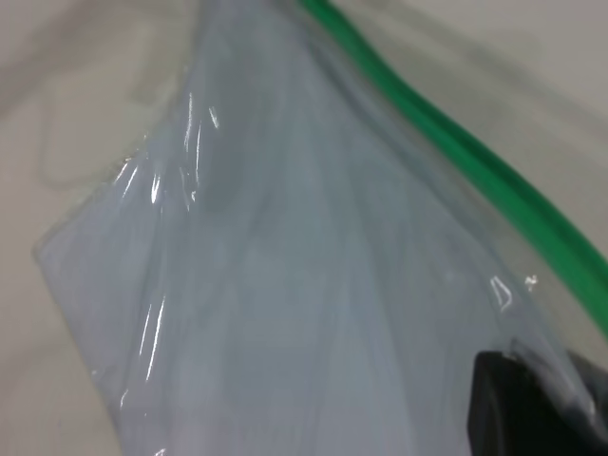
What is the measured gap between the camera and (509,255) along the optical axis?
0.242 metres

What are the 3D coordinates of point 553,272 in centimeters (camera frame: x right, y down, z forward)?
(10.3, 1.6, 23.6)

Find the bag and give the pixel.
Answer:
(285, 285)

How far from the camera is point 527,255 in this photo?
0.241 meters

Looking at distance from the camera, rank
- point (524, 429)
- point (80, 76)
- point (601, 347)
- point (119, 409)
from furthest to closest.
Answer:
1. point (80, 76)
2. point (119, 409)
3. point (601, 347)
4. point (524, 429)

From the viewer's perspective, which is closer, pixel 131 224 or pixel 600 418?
pixel 600 418

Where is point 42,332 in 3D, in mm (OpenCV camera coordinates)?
(-149, 58, 339)

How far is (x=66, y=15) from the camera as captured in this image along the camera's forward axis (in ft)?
1.471

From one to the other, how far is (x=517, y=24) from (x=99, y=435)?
11.84 inches

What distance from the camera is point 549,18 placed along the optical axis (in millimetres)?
298

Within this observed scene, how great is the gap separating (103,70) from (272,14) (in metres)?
0.132

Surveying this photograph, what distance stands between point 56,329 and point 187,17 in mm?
221

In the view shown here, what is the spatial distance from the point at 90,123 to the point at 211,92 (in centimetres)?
9.8

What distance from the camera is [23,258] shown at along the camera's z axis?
1.204 ft

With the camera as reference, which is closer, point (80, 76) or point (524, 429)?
point (524, 429)

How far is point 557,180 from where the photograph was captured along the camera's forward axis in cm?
26.5

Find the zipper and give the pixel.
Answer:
[475, 157]

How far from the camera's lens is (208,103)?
13.46 inches

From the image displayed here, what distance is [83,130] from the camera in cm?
39.2
